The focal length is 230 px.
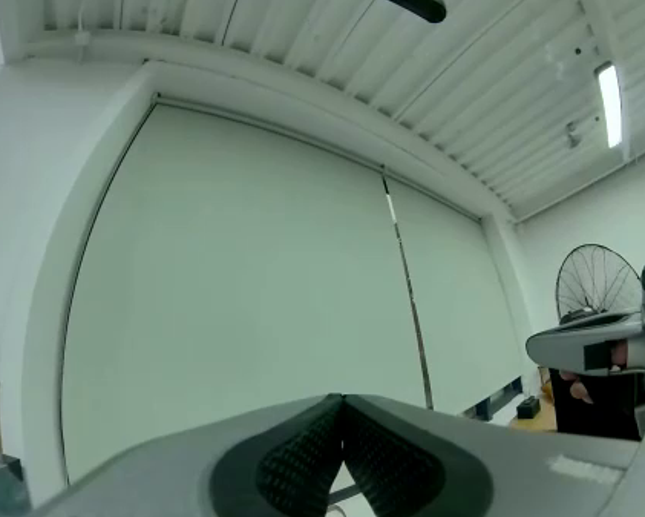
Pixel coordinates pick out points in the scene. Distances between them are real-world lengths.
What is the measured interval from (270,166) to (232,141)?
10.90 inches

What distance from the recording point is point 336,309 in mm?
1118

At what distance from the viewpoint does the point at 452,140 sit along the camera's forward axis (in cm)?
198.5

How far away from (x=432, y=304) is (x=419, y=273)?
24.1 centimetres

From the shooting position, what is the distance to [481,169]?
2311 mm

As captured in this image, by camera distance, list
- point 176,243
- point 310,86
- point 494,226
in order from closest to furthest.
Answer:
point 176,243, point 310,86, point 494,226

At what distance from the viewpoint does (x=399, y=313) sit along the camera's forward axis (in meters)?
1.306

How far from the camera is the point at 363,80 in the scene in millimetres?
1519

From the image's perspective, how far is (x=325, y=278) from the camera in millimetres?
1166

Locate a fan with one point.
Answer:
(599, 278)

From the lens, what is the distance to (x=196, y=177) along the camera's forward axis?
1067mm

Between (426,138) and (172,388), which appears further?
(426,138)

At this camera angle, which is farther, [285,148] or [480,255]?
[480,255]

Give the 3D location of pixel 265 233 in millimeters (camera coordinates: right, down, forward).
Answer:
(-276, -122, 1117)

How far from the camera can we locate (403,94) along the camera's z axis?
5.304 feet

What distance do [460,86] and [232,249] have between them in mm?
2097

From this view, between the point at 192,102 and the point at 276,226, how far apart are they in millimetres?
1033

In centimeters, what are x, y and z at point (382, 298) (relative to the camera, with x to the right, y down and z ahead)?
(34.7, 22.9, 129.1)
